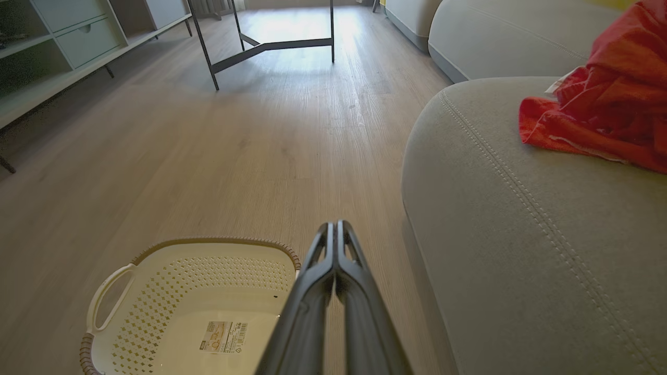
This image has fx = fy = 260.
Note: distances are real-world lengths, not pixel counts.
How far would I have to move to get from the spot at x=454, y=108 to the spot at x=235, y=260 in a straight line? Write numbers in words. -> sixteen inches
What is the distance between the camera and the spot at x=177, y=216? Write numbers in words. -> twenty-seven inches
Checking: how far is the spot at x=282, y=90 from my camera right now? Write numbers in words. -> forty-nine inches
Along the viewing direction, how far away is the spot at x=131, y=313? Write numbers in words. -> sixteen inches
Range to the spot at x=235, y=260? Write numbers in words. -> seventeen inches
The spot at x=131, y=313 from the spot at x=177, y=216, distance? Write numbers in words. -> thirteen inches
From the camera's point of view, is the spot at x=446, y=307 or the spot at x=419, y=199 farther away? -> the spot at x=419, y=199
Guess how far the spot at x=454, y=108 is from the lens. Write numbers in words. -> fourteen inches
